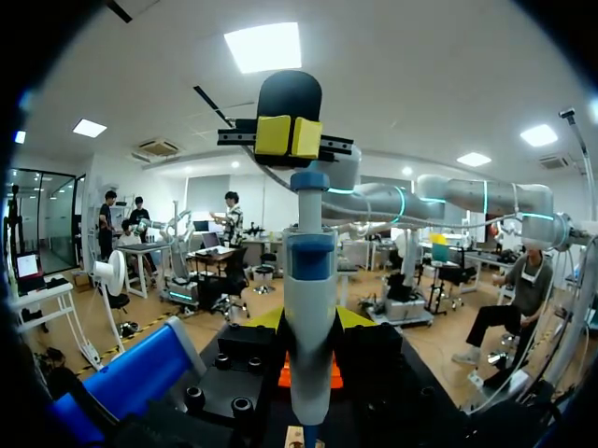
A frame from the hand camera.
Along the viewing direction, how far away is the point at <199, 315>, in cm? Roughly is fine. About 203 cm.
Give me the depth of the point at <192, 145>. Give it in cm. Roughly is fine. About 309 cm.
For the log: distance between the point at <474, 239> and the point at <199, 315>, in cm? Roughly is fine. About 553 cm.
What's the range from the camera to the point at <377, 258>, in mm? About 4808 mm.
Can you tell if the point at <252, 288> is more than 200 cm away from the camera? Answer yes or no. Yes.
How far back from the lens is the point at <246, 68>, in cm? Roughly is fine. About 128 cm.
